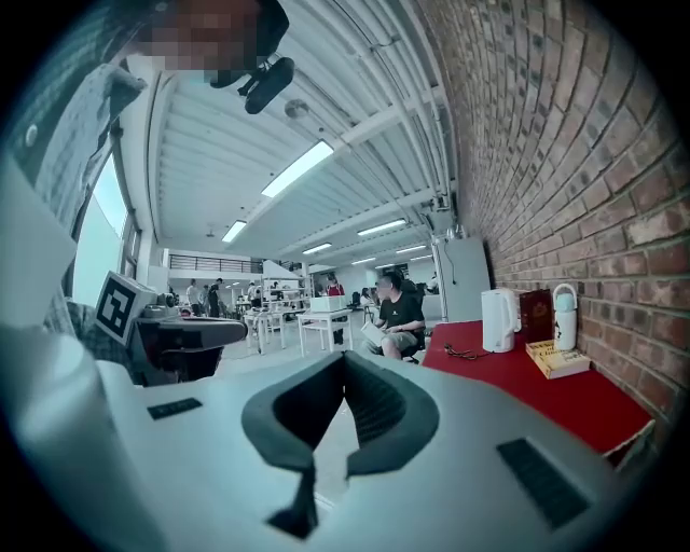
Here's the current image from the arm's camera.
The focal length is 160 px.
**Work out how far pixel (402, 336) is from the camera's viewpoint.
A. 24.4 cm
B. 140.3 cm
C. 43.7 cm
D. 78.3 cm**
B

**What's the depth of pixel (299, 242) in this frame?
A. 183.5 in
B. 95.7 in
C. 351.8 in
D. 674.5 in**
A

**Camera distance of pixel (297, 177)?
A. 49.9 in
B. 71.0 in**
B

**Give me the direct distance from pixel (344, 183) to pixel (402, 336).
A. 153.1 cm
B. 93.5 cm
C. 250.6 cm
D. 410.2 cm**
C

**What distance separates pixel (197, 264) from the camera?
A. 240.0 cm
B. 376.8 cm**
B

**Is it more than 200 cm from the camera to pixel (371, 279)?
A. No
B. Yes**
B

